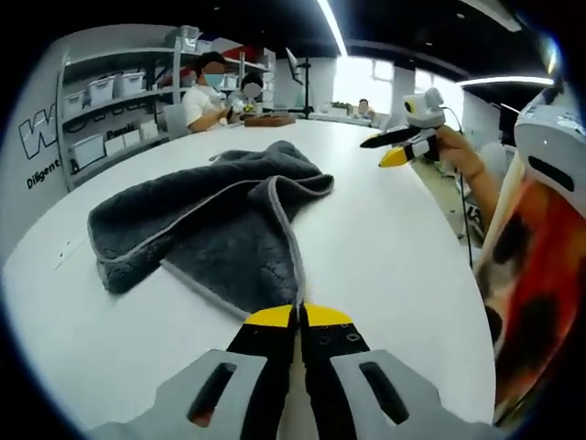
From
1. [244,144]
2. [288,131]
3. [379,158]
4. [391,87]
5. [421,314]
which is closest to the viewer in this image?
[421,314]

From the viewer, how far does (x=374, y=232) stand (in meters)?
0.237

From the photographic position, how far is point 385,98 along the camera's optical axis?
4342mm

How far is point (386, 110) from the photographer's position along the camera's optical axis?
451.2 centimetres

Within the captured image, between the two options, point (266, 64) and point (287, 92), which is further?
point (287, 92)

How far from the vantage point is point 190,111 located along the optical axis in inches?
40.28

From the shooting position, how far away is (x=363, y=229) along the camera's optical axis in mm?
242

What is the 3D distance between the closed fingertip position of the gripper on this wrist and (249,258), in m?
0.070

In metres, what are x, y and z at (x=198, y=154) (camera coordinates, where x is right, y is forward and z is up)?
(-0.327, 0.558, 0.216)

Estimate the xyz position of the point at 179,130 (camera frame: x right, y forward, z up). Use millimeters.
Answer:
(-934, 1226, 710)

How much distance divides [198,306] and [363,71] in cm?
619.5

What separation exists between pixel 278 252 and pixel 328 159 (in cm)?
39.8

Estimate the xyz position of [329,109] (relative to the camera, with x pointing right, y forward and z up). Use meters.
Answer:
(0.579, 3.060, 1.978)

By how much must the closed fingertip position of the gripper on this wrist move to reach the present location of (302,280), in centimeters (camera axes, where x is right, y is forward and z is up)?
(0.7, 2.4, 0.2)

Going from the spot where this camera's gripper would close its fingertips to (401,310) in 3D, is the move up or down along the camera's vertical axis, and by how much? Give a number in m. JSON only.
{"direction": "down", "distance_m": 0.030}

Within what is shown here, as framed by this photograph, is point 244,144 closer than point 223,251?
No

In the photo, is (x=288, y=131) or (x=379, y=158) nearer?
(x=379, y=158)

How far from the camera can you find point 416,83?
3794 millimetres

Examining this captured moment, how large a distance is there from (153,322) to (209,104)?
1431 millimetres

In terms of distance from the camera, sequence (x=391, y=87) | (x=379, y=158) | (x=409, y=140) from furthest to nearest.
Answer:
(x=391, y=87), (x=379, y=158), (x=409, y=140)

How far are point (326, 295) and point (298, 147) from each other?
562 mm

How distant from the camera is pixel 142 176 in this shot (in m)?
0.415

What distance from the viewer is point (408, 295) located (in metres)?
0.153

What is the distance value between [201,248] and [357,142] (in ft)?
2.625

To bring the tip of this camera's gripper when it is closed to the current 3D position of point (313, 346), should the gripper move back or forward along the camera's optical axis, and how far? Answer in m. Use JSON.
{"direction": "back", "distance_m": 0.057}

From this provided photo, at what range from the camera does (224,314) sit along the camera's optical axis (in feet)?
0.446

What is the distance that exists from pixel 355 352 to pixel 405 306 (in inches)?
4.48
